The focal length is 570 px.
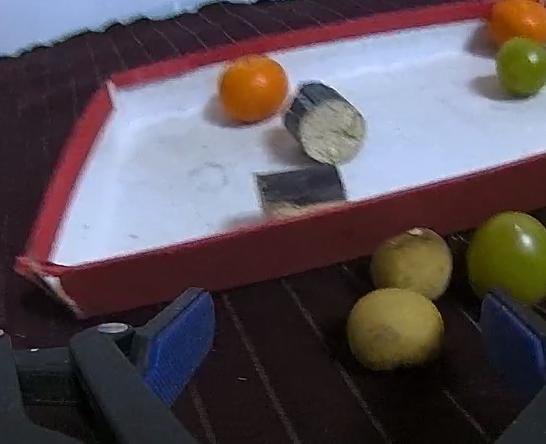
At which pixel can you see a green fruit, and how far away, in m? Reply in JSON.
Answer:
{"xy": [511, 254], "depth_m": 0.170}

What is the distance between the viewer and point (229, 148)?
1.018 feet

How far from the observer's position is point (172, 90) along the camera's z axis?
35.1 centimetres

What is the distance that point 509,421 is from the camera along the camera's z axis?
0.486 ft

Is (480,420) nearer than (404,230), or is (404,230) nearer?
(480,420)

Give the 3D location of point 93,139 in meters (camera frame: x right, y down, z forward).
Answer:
(-0.101, -0.043, 0.303)

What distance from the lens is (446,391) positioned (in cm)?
16.3

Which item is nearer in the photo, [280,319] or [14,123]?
[280,319]

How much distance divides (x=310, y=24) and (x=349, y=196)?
263mm

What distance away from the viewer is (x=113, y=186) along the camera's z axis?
0.985ft

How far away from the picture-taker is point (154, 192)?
28.9 cm

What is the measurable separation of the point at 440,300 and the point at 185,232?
11.9 cm

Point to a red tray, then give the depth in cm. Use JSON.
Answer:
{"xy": [429, 222], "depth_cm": 20.8}

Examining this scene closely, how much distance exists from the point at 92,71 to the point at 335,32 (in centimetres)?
24.2

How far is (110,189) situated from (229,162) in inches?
2.61

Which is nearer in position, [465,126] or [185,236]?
[185,236]

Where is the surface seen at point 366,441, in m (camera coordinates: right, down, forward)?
(0.026, 0.065, 0.156)

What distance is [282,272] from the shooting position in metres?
0.21

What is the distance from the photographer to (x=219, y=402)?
0.589 ft
